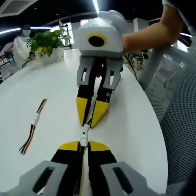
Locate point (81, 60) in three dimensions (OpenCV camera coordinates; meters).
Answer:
(-0.030, -0.073, 0.152)

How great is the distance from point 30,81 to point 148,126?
0.497 m

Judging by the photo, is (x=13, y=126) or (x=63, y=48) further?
(x=63, y=48)

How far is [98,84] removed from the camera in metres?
0.267

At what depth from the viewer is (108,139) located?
0.413ft

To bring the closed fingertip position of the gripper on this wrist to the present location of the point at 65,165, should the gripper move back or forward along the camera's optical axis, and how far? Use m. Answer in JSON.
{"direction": "back", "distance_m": 0.073}

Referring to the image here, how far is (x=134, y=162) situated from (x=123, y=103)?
13.0 cm

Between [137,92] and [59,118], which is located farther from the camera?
[137,92]

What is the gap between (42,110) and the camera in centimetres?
17.5

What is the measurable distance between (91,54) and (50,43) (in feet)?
1.975

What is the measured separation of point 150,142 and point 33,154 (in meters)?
0.199

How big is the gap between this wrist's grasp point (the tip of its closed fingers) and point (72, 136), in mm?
24

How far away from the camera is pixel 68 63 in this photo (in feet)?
1.669

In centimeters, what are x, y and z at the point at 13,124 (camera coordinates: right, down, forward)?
(-20.9, 6.7, 12.9)

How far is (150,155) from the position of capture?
9.6 cm

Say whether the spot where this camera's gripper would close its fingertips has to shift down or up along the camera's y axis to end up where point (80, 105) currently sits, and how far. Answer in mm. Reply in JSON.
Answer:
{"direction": "up", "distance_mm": 43}

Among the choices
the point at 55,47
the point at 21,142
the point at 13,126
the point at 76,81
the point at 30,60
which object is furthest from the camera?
the point at 30,60

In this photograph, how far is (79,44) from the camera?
0.393 feet

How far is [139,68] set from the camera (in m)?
2.970

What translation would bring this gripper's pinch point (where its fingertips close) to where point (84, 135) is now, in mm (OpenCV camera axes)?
(0, 5, 7)

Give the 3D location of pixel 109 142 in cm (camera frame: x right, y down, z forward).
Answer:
(2.0, 6.9, 12.2)

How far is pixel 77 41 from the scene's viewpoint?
11.4cm

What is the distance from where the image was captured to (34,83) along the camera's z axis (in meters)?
0.308

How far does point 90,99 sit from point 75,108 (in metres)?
0.053

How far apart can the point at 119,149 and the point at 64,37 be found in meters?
0.798

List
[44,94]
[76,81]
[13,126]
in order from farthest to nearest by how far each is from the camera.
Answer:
[76,81], [44,94], [13,126]

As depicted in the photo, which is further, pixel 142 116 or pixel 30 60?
pixel 30 60
